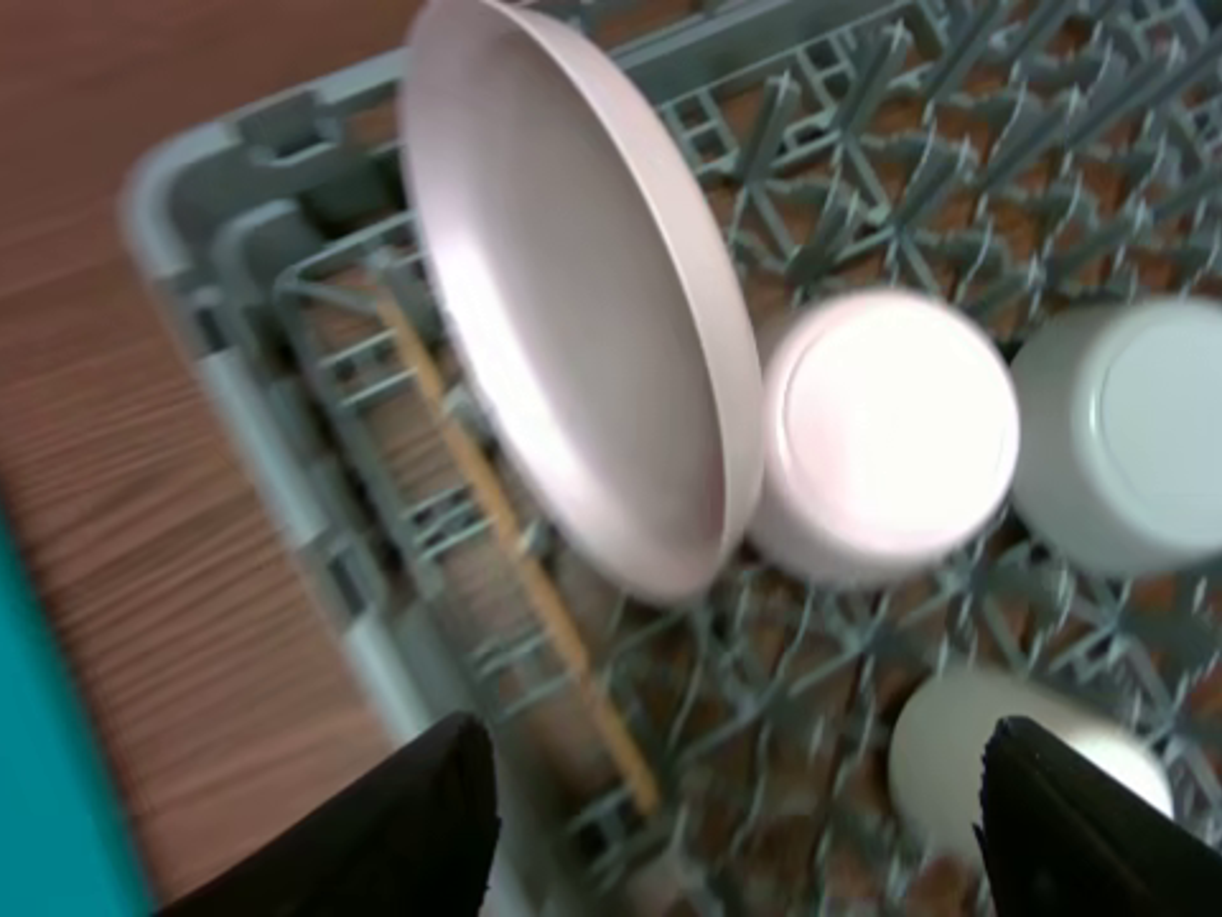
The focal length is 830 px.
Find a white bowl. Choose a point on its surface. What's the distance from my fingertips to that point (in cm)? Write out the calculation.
Where the fingertips would meet: at (734, 758), depth ~ 9.5 cm
White bowl: at (1159, 436), depth ~ 30.5 cm
Forward = object depth - fingertip depth = 30.5 - 9.5 = 21.0 cm
Right of the fingertips ~ 15.7 cm
Down from the fingertips ~ -4.2 cm
Distance = sqrt(forward**2 + right**2 + down**2) = sqrt(21.0**2 + 15.7**2 + (-4.2)**2) = 26.6 cm
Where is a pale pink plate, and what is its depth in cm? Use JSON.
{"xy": [576, 304], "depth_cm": 27.5}
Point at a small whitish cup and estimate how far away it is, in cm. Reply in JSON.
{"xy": [963, 734], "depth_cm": 29.6}
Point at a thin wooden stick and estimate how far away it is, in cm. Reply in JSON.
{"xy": [543, 594], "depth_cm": 35.0}
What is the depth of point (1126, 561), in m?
0.327
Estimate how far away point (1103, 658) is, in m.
0.378
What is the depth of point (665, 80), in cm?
35.6
